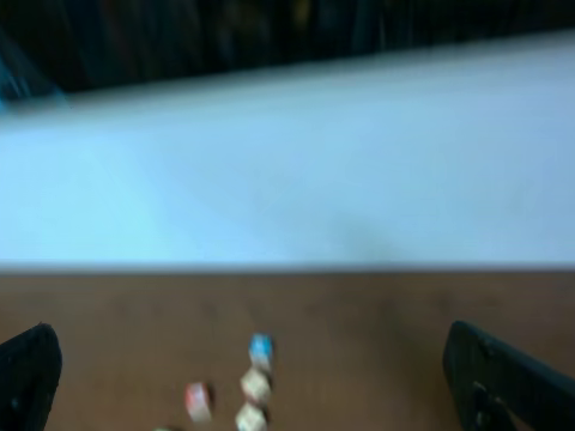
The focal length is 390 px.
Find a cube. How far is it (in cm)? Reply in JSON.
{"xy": [254, 382], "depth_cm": 59.4}
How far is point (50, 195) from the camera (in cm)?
79.6
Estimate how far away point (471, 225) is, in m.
0.653
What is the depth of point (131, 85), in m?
0.668
